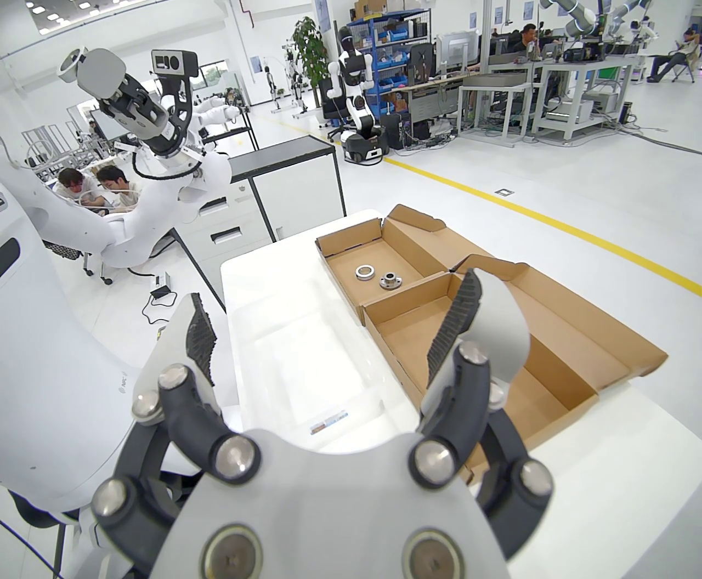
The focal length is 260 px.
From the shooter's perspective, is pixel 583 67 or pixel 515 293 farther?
pixel 583 67

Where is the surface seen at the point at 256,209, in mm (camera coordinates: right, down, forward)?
(-341, -284, 1093)

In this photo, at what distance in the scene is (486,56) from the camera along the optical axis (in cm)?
368.7

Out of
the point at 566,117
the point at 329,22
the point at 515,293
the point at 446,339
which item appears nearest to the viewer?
the point at 446,339

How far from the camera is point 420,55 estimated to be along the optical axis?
350.1 cm

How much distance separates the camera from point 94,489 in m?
0.323

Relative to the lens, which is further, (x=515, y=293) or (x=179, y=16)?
(x=179, y=16)

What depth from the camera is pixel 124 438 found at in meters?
0.354

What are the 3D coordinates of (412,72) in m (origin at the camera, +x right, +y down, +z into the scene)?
(1.048, -2.913, 3.582)

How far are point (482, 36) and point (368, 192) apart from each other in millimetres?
3235

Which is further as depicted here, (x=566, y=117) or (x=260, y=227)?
(x=566, y=117)

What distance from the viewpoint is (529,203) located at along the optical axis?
2.211 metres

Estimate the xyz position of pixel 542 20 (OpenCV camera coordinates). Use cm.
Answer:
(321.5, -404.8, 361.3)

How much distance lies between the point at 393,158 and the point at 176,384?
13.350 feet

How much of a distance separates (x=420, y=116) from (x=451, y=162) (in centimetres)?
110.8

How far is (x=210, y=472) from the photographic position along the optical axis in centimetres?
5.6

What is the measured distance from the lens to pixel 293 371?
0.526 metres

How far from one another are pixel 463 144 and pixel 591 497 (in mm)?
4224

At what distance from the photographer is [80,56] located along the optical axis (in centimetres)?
27.8

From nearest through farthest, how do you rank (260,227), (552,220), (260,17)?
1. (260,227)
2. (552,220)
3. (260,17)

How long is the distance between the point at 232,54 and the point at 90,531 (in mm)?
7036

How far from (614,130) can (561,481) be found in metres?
4.782

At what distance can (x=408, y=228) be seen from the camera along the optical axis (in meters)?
0.839
